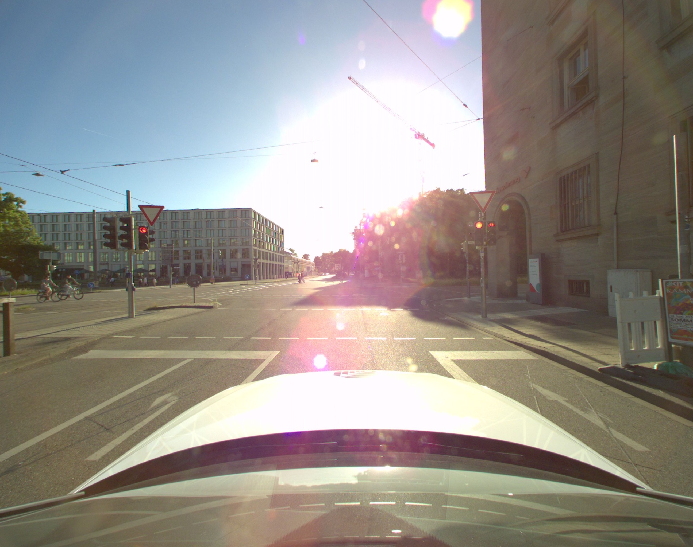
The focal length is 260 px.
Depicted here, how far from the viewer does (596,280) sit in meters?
7.99

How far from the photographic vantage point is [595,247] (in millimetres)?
8003

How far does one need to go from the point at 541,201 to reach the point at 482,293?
840 centimetres

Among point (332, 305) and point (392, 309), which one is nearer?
point (392, 309)

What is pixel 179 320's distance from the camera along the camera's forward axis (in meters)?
8.77

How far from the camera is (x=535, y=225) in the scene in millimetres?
10566

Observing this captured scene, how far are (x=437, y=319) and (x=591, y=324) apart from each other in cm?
385

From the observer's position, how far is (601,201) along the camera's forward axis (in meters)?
7.74

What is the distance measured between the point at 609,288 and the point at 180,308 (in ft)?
49.9

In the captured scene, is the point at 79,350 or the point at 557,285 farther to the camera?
the point at 557,285

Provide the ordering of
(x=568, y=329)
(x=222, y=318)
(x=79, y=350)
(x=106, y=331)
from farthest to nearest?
(x=222, y=318)
(x=106, y=331)
(x=568, y=329)
(x=79, y=350)

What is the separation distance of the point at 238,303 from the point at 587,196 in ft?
49.3

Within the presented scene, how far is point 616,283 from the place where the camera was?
7035mm

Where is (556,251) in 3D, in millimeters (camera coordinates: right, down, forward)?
(7532, -724, 9519)

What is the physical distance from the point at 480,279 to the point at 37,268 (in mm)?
60578

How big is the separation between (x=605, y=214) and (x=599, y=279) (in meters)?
1.89

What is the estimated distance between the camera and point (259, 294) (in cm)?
1933

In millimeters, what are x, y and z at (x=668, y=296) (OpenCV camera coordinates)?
(4409, 339, 3602)

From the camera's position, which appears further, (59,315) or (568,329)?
(59,315)

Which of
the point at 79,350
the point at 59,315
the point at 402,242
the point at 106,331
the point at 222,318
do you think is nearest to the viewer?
the point at 79,350

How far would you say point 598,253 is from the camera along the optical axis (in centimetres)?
788

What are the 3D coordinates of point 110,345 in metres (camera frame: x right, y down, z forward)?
(-5.39, 1.62, 5.79)

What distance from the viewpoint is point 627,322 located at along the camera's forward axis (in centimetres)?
368
